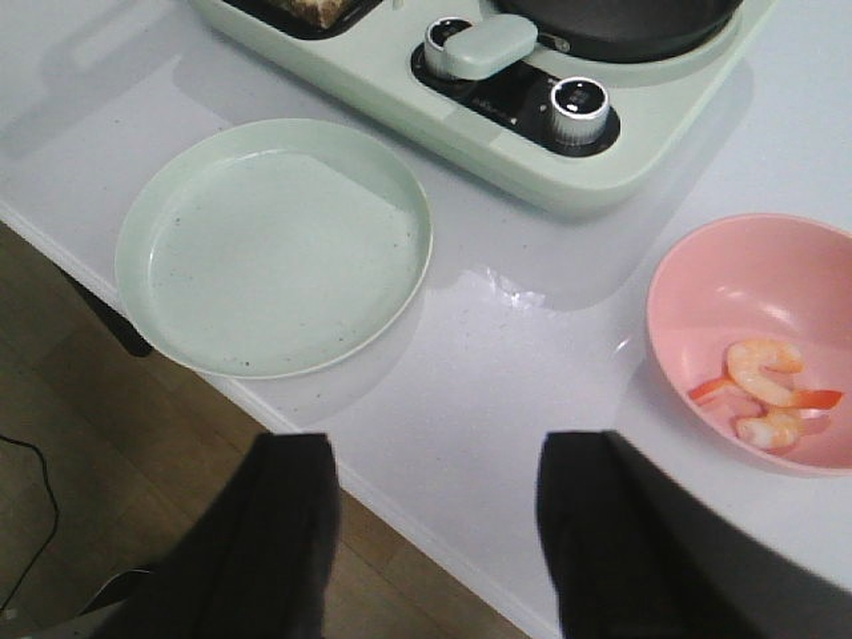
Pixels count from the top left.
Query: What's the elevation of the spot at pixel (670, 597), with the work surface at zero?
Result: approximately 0.253 metres
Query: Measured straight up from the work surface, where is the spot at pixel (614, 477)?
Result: approximately 0.237 metres
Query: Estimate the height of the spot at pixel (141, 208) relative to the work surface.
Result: approximately 0.020 metres
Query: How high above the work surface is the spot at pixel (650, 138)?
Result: approximately 0.061 metres
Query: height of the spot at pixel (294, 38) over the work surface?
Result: approximately 0.060 metres
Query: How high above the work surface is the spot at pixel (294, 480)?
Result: approximately 0.236 metres
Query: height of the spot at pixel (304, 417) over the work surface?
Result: approximately 0.000 metres
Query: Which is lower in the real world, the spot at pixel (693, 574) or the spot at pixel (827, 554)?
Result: the spot at pixel (827, 554)
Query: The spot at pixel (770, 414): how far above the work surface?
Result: approximately 0.018 metres
